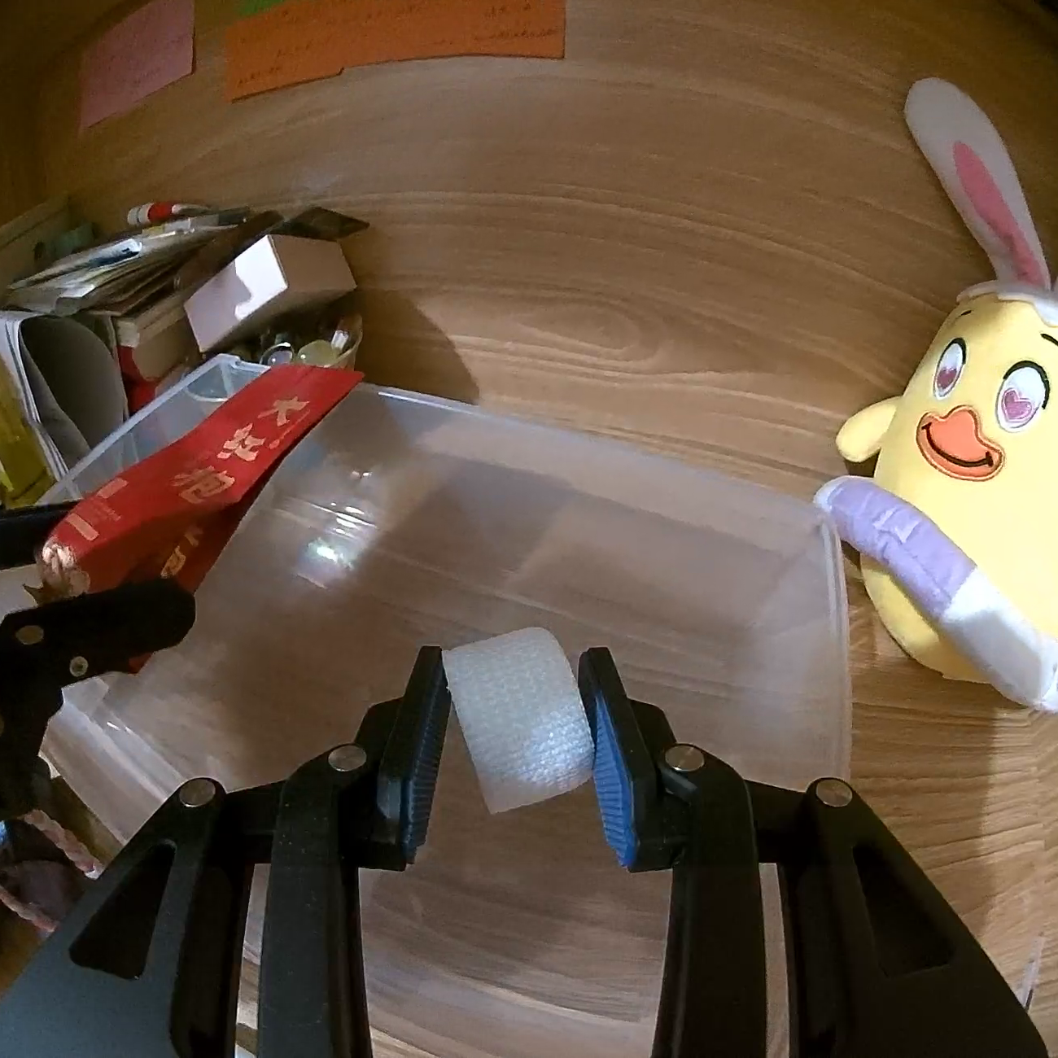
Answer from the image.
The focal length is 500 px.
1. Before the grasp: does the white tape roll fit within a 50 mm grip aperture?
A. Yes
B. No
A
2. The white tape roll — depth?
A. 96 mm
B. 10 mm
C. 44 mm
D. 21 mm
A
